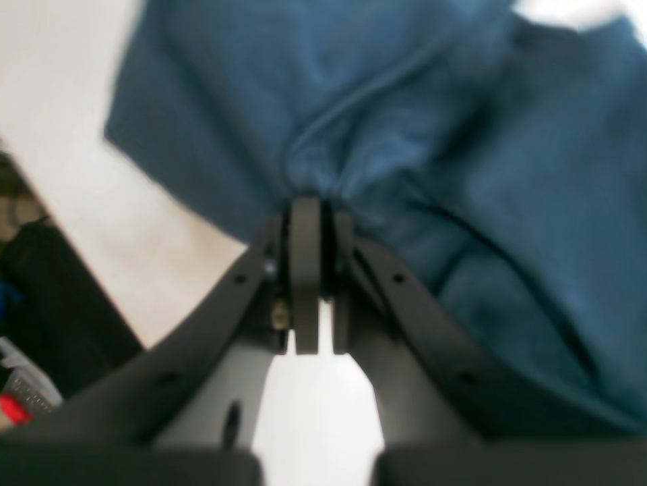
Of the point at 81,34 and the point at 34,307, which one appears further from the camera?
the point at 34,307

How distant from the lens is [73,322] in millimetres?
610

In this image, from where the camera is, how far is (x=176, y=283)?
0.744 ft

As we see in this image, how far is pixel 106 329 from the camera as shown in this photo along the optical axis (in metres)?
0.591

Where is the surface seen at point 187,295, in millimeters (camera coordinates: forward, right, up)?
(223, -83, -32)

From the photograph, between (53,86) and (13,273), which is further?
(13,273)

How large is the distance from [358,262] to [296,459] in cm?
14.8

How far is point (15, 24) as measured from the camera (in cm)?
30.4

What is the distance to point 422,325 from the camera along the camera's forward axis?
6.8 centimetres

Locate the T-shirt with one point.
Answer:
(529,202)

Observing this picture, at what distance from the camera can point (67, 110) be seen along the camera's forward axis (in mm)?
274

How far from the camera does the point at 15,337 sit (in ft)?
2.101

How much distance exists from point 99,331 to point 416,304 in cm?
65.7

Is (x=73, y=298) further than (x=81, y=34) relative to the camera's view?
Yes

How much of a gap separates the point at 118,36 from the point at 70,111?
0.066 meters

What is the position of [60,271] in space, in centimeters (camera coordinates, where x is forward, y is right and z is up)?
(64.1, -46.1, -4.9)

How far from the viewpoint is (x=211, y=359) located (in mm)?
61
